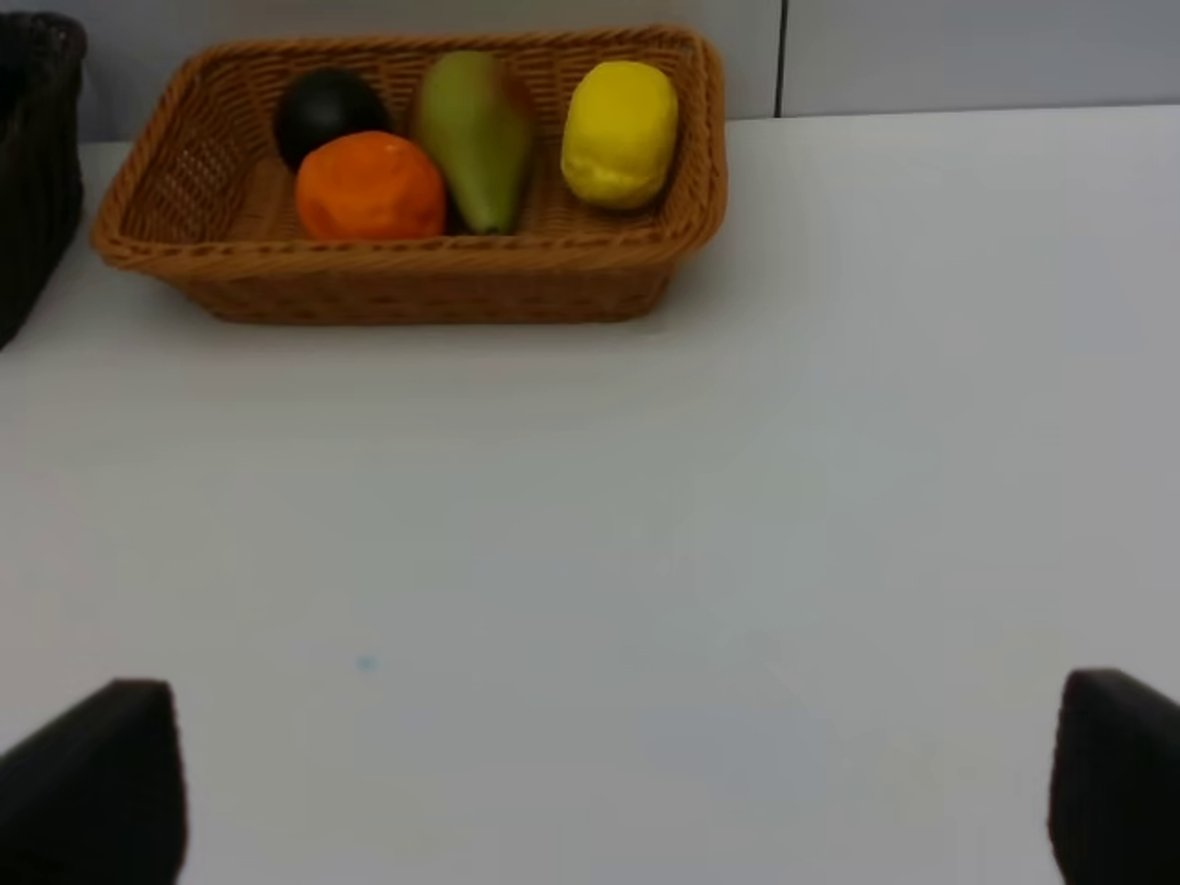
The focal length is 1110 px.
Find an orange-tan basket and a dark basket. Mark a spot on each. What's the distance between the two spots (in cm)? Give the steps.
Orange-tan basket: at (426, 279), depth ≈ 51.4 cm
Dark basket: at (35, 150), depth ≈ 55.2 cm
Difference in the image plane ≈ 20.8 cm
Depth difference = 55.2 - 51.4 = 3.8 cm
Total distance = sqrt(difference in the image plane^2 + depth difference^2) = sqrt(20.8^2 + 3.8^2) = 21.1 cm
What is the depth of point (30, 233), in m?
0.57
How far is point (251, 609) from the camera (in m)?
0.45
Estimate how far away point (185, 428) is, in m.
0.53
